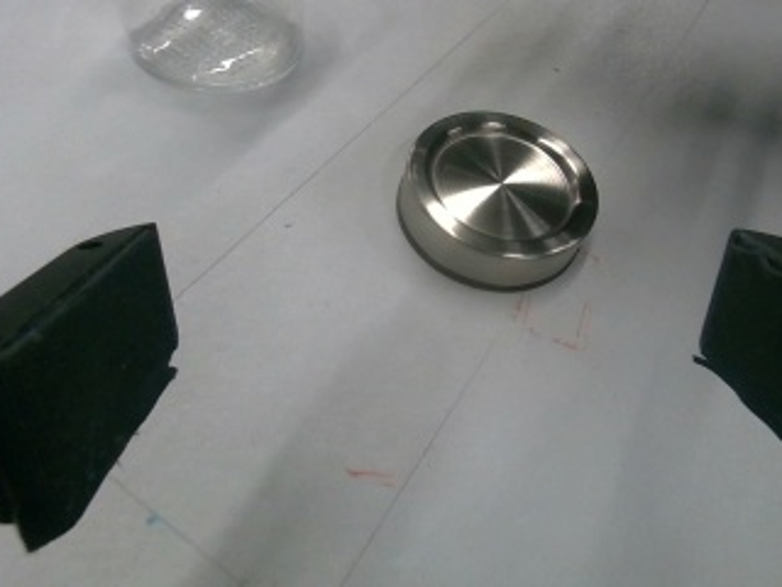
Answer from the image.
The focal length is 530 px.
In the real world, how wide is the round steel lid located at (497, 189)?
Looks like 6.8 centimetres.
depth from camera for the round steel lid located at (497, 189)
Approximately 19.2 centimetres.
